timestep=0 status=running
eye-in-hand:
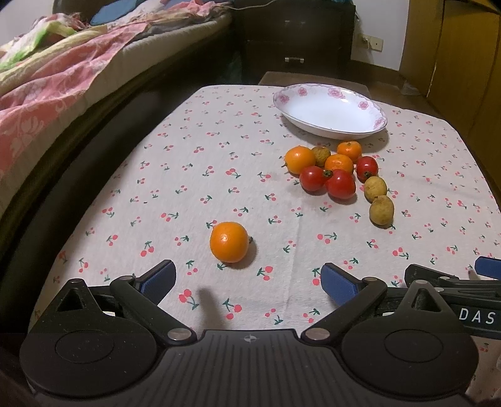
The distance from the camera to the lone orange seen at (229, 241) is 18 centimeters.
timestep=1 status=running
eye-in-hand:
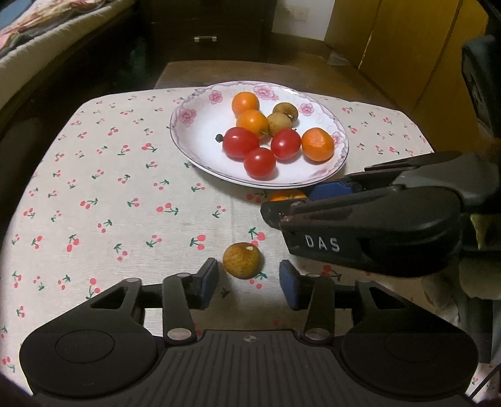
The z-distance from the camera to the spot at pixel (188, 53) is 81 centimeters.
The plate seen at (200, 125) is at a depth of 24 centimeters.
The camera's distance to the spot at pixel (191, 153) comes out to 20 centimeters.
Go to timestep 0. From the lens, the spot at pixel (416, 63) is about 87 centimeters away.
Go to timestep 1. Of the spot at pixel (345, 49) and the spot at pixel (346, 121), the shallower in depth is the spot at pixel (346, 121).
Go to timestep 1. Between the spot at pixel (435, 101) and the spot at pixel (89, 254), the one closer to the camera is the spot at pixel (89, 254).
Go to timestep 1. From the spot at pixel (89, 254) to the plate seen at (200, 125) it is 17 centimeters.
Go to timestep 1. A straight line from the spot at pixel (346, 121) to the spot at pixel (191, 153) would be 23 centimeters long.
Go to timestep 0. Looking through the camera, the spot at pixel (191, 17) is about 49 centimeters away.
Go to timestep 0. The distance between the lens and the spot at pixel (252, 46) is 92 centimeters.
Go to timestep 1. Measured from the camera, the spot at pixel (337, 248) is 9 centimeters away.
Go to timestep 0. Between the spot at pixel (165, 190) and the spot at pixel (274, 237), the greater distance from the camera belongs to the spot at pixel (165, 190).
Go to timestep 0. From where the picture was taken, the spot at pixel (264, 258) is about 20 centimeters away.
